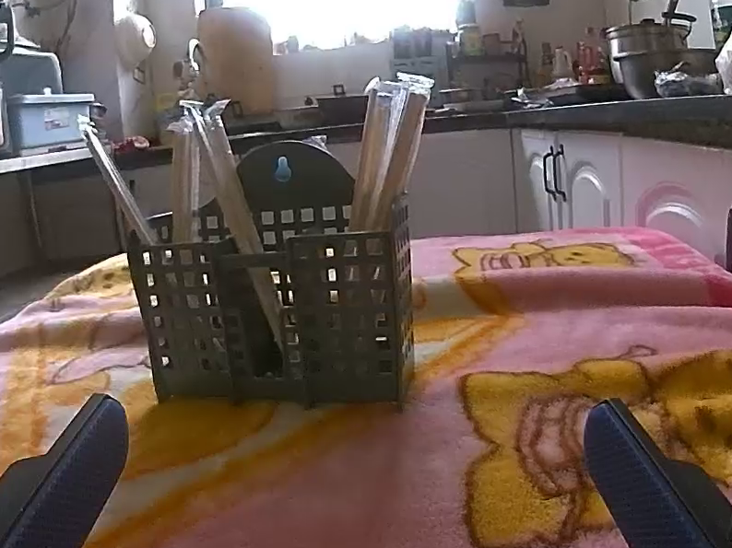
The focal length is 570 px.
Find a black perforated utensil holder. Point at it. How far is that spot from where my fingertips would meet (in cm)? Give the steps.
Where the fingertips would meet: at (362, 403), depth: about 12.9 cm
Black perforated utensil holder: at (343, 285), depth: about 32.6 cm
Ahead = object depth - fingertip depth = 32.6 - 12.9 = 19.7 cm
Right of the fingertips: about -0.9 cm
Down from the fingertips: about -1.5 cm
Straight-line distance = sqrt(ahead^2 + right^2 + down^2) = sqrt(19.7^2 + (-0.9)^2 + (-1.5)^2) = 19.8 cm
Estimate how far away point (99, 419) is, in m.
0.097
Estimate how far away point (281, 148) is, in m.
0.395
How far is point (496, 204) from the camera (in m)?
1.677
